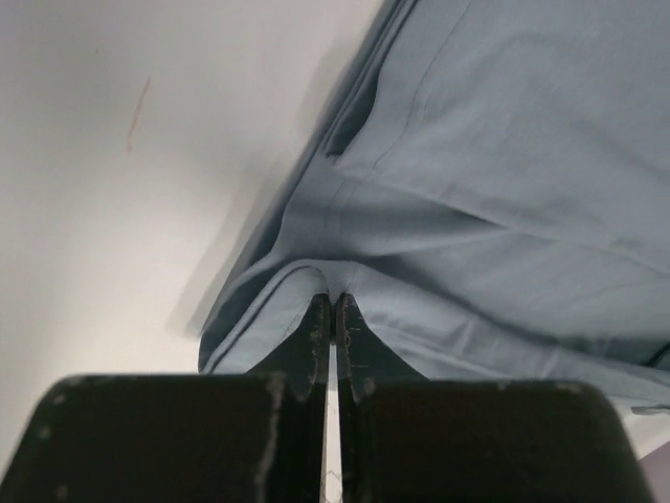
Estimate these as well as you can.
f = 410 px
Estimate how far from the lens the surface at [124, 133] is. [millimeters] Roughly is fine.

Approximately 141 millimetres.

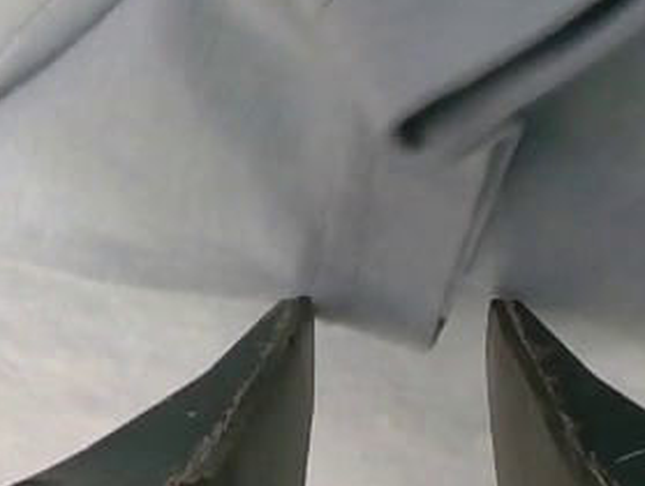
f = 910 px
Estimate how far from the lens the surface at [519, 15] is. [millimeters] Roughly is fine.

Approximately 142 millimetres.

